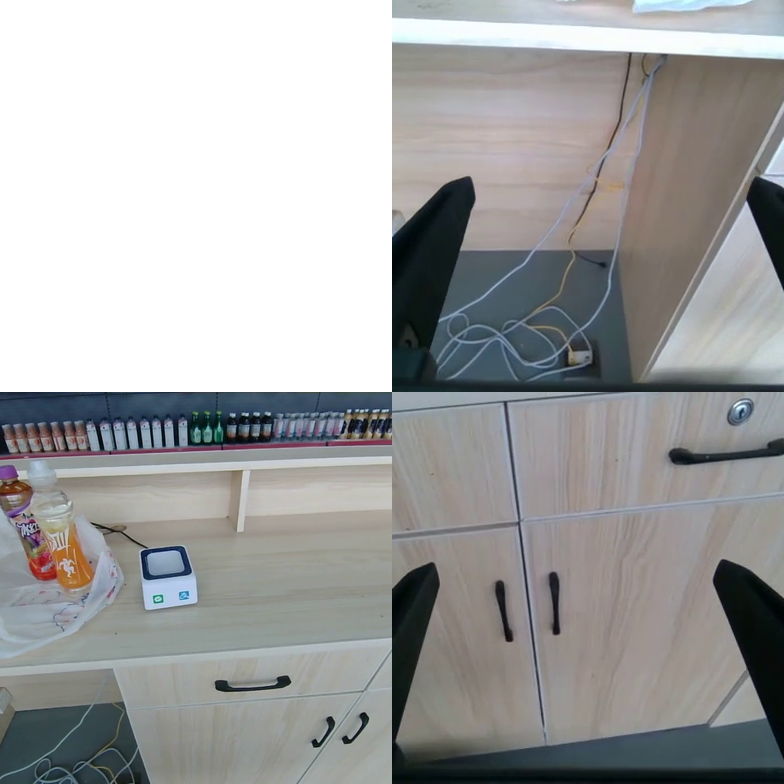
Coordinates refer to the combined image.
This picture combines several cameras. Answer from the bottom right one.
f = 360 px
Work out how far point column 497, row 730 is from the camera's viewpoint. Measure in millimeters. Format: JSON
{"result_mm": 866}
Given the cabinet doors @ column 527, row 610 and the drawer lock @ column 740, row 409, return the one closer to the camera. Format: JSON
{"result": "drawer lock"}
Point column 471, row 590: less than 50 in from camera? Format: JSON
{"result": true}
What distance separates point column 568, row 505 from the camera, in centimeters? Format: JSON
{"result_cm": 43.1}
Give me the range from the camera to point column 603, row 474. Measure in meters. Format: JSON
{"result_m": 0.409}
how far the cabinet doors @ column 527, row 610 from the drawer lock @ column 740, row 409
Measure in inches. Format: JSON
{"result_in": 15.5}
